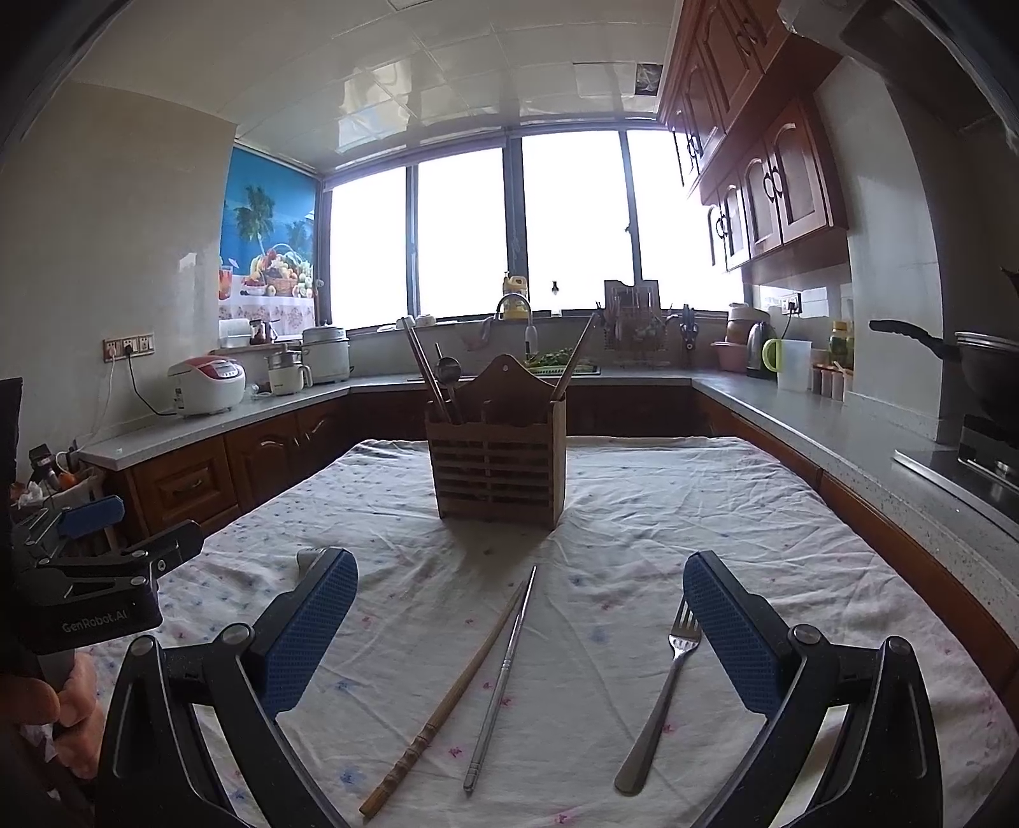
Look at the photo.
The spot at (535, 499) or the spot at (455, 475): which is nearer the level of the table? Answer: the spot at (535, 499)
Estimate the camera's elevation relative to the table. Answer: 20.2 cm
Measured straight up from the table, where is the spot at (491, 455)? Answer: 7.8 cm
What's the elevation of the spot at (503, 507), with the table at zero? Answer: 1.9 cm
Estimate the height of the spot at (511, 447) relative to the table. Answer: 8.8 cm
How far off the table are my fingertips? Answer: 13.4 cm
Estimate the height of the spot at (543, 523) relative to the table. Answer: 0.0 cm
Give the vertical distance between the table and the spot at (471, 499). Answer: 2.5 cm
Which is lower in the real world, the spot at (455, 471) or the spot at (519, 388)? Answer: the spot at (455, 471)
